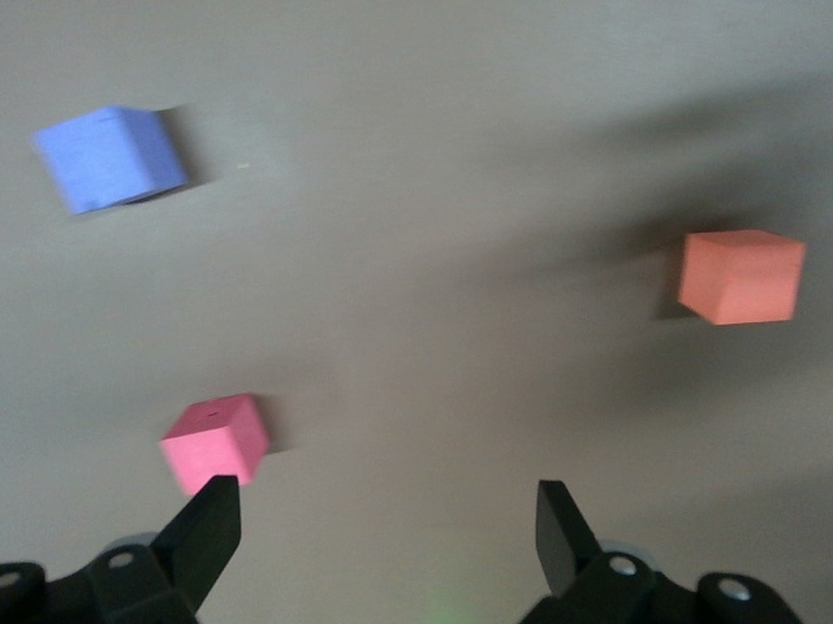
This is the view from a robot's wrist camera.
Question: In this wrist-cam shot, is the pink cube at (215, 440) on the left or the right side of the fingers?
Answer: left

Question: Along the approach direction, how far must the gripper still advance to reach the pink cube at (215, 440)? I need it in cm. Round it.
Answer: 25

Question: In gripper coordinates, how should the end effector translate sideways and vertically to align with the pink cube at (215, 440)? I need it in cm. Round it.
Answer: left 16, down 6

